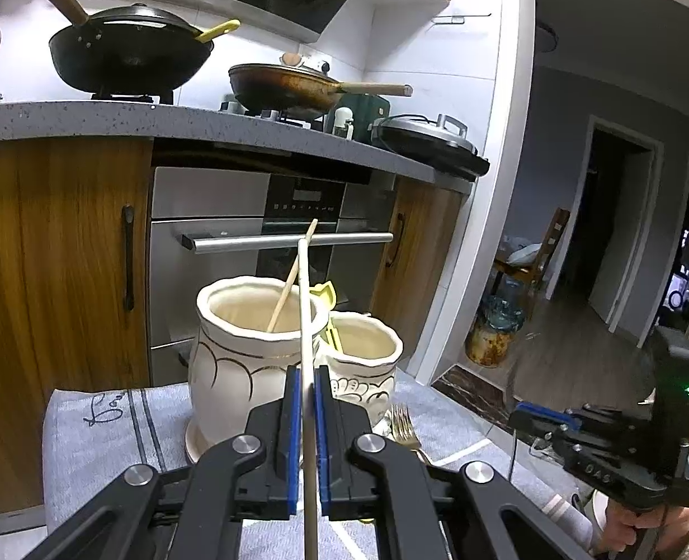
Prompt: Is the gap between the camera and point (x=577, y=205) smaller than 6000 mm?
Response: yes

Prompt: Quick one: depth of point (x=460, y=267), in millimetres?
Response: 1203 mm

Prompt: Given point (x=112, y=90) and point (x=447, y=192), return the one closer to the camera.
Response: point (x=112, y=90)

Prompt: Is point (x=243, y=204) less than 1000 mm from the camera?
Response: yes

